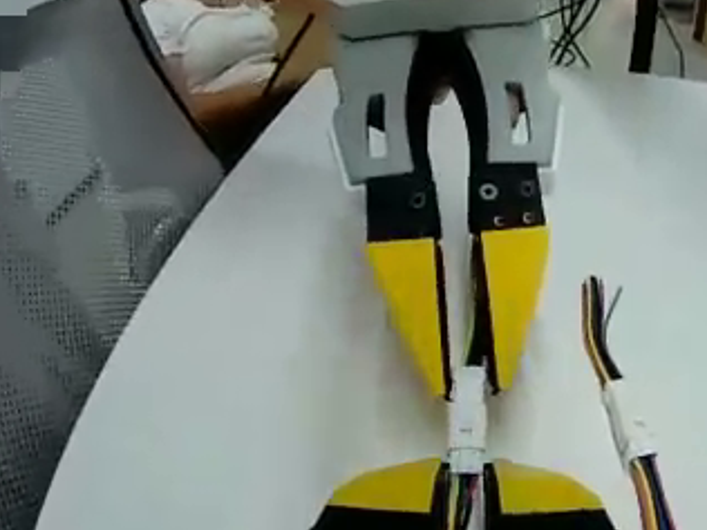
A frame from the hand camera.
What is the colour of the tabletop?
White.
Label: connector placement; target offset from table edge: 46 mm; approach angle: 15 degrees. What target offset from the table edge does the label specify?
The label specifies a target offset of 46 mm from the table edge.
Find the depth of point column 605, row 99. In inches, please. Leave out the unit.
15.7
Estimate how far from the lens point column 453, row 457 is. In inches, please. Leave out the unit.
4.9
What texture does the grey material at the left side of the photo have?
A perforated, mesh-like texture.
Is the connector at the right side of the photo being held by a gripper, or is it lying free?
The connector at the right side is lying free on the table.
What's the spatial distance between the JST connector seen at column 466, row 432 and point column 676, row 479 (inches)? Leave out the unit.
3.1
